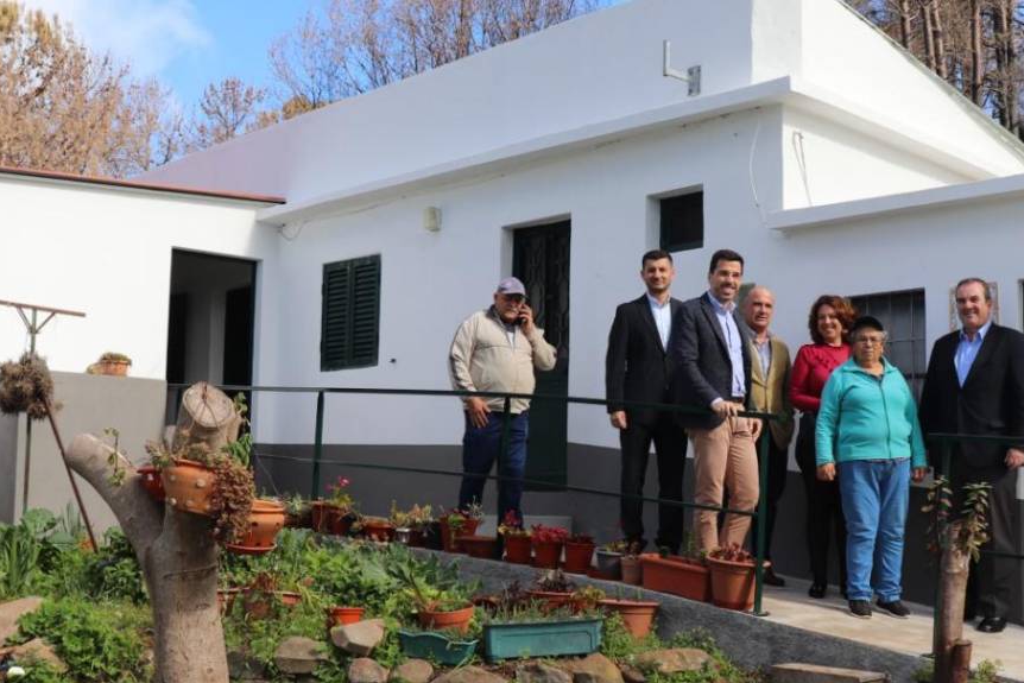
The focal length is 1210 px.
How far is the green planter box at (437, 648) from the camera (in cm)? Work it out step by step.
Edge pixels: (398, 641), (475, 655)
Actual size: about 38.0 cm
Size in the image = sqrt((475 - 398)^2 + (655 - 641)^2) = 78 px
Distance from the camera = focal length * actual size / size in the image = 1210 * 38.0 / 78 = 589.5 cm
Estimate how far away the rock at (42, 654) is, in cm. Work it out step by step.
Edge pixels: (10, 652), (63, 660)
Actual size: about 26.2 cm
Size in the image = sqrt((63 - 10)^2 + (660 - 652)^2) = 54 px
Distance from the camera = focal length * actual size / size in the image = 1210 * 26.2 / 54 = 587.1 cm
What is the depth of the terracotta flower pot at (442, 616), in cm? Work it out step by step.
Edge pixels: (419, 622), (474, 618)
Actual size: about 27.8 cm
Size in the image = sqrt((474 - 419)^2 + (622 - 618)^2) = 55 px
Distance from the camera = focal length * actual size / size in the image = 1210 * 27.8 / 55 = 611.6 cm
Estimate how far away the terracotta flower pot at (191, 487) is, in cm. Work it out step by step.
Edge pixels: (161, 479), (216, 479)
Actual size: about 18.7 cm
Size in the image = 216 - 161 = 55 px
Distance from the camera = focal length * actual size / size in the image = 1210 * 18.7 / 55 = 411.4 cm
